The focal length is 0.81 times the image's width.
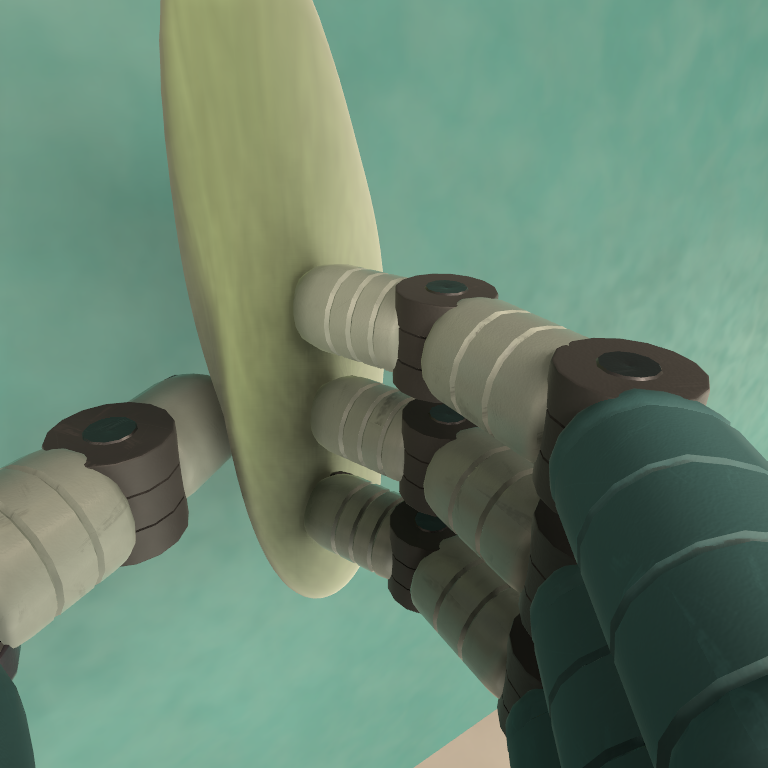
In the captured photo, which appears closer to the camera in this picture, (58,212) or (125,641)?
(58,212)

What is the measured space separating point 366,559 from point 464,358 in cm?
8.7

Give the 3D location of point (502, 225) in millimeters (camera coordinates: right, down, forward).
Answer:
(94, -126, 500)

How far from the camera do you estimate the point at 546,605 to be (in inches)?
4.88

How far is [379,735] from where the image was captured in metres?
0.678

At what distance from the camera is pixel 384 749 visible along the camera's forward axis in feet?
2.277

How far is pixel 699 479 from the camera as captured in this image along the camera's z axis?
0.274ft

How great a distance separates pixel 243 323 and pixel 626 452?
0.095 m

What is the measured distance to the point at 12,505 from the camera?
0.132m

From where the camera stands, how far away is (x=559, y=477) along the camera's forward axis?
106 millimetres

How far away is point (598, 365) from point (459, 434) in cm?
5.6

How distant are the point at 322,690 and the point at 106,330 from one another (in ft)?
1.339

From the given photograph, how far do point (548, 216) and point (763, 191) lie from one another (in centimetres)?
34.7

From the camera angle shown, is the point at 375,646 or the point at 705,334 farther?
the point at 705,334

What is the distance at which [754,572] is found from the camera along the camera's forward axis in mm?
69

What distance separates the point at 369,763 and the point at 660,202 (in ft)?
2.156

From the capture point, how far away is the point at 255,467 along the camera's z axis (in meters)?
0.170

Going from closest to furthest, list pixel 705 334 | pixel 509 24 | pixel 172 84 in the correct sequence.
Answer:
1. pixel 172 84
2. pixel 509 24
3. pixel 705 334

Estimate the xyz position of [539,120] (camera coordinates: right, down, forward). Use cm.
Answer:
(11.9, -20.1, 48.1)

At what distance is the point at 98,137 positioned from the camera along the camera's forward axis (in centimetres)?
32.0

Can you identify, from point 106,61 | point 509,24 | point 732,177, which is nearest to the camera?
point 106,61

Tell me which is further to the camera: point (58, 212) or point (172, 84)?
point (58, 212)

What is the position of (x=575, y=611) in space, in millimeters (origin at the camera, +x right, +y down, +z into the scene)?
(35, 42, 115)
